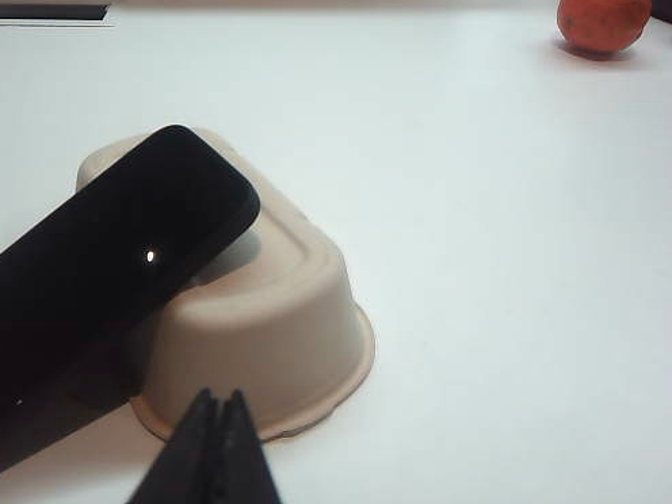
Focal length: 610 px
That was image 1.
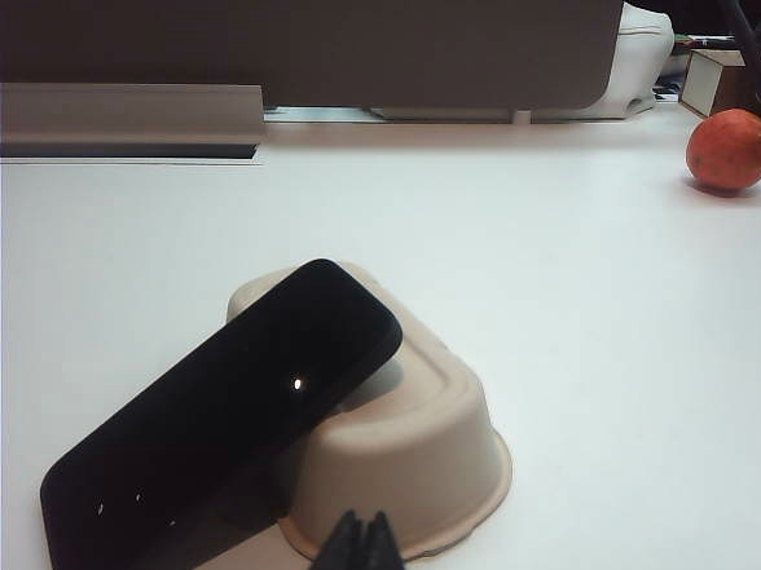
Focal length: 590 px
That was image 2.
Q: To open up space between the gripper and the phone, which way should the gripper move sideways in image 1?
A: right
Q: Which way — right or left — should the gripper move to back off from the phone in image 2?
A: right
